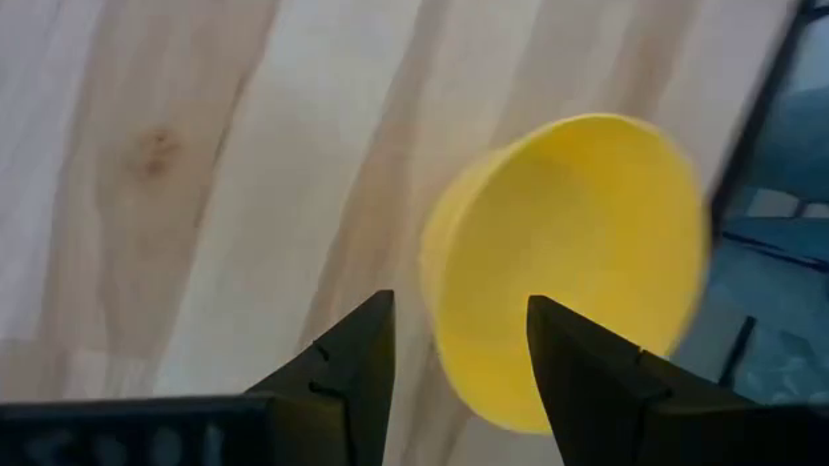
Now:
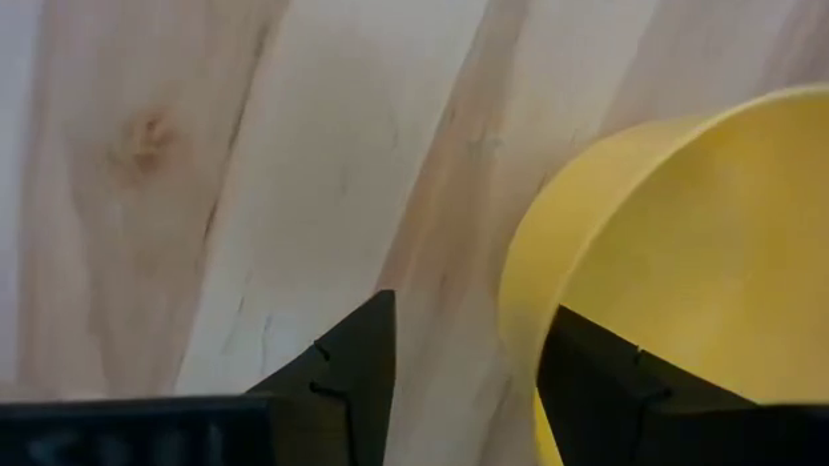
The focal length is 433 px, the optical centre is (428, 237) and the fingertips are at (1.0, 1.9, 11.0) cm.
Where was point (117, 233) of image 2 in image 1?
[128, 223]
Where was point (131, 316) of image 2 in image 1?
[133, 289]
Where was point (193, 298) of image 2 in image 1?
[184, 276]
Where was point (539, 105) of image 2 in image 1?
[443, 127]
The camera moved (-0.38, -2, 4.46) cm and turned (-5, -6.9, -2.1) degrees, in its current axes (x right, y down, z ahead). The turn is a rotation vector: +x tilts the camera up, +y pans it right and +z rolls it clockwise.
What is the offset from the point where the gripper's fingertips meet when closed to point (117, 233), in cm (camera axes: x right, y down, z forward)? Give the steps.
Match in image 1: (128, 223)
Lens distortion: small
Corrected for the turn = (128, 223) rotated by (5, 6.9, 2.1) degrees = (199, 178)
Parallax in x = 199 − 117 = 82 px
Pixels from centre = 199 − 428 = -229 px
Depth = (focal length × move right − pixels from centre × move ahead) / parallax = (433 × (-0.38) − (-229) × 4.46) / 82 = (-164.54 − (-1021.34)) / 82 = 856.8 / 82 = 10.4 cm
Right of the camera = (x − centre x) × depth / focal length = (117 − 428) × 10.4 / 433 = -7.5 cm
Down from the camera = (y − centre y) × depth / focal length = (233 − 237) × 10.4 / 433 = -0.1 cm
Offset = (right, down, depth) − fingertips = (-7.5, -0.1, 10.4) − (1.0, 1.9, 11.0) = (-8.5, -2.0, -0.6) cm
Between the fingers? no
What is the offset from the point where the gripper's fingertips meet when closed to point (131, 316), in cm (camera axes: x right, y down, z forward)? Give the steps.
Match in image 1: (133, 289)
Lens distortion: small
Corrected for the turn = (133, 289) rotated by (5, 6.9, 2.1) degrees = (204, 240)
Parallax in y = 240 − 316 = -76 px
Pixels from centre = 240 − 237 = 3 px
Depth = (focal length × move down − pixels from centre × move ahead) / parallax = (433 × (-2) − 3 × 4.46) / (-76) = (-866 − 13.38) / (-76) = -879.38 / (-76) = 11.6 cm
Right of the camera = (x − centre x) × depth / focal length = (131 − 428) × 11.6 / 433 = -8.0 cm
Down from the camera = (y − centre y) × depth / focal length = (316 − 237) × 11.6 / 433 = 2.1 cm
Offset = (right, down, depth) − fingertips = (-8.0, 2.1, 11.6) − (1.0, 1.9, 11.0) = (-9.0, 0.2, 0.6) cm
Between the fingers? no
